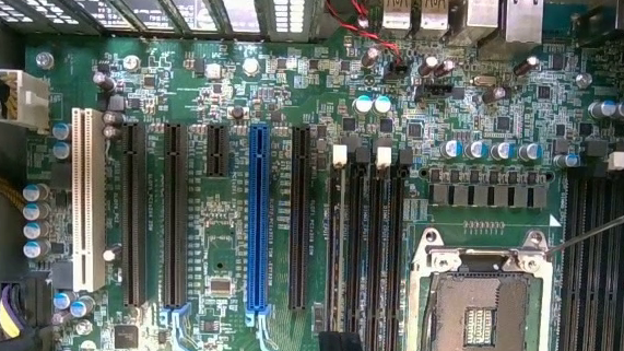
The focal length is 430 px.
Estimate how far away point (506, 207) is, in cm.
21.7
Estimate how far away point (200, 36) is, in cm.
20.9
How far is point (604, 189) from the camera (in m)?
0.220
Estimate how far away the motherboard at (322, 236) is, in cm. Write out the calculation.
True size ≈ 27.3 cm
Edges: (28, 242), (577, 232)
Size in pixels = √((577 - 28)² + (242 - 232)²) = 549 px
Distance = focal length × true size / size in pixels = 430 × 27.3 / 549 = 21.4 cm
